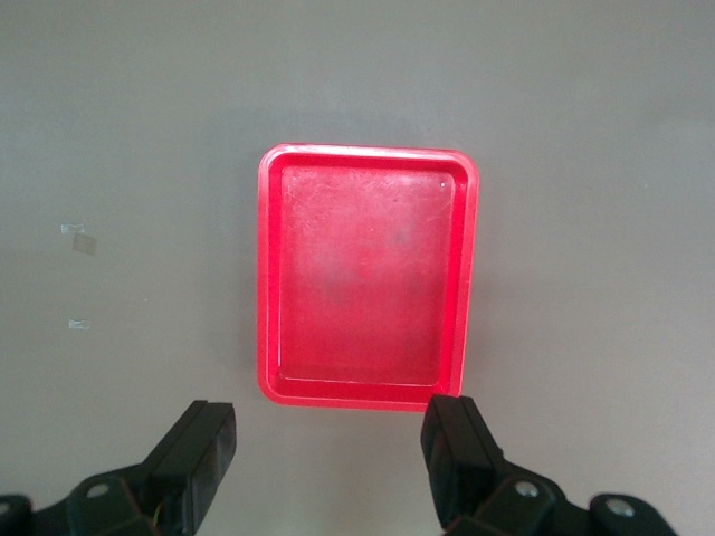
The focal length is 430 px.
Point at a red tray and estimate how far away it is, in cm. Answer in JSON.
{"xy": [365, 228], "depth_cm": 55.7}
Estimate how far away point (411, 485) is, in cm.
61.2
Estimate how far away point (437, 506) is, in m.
0.173
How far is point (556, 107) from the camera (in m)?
0.528
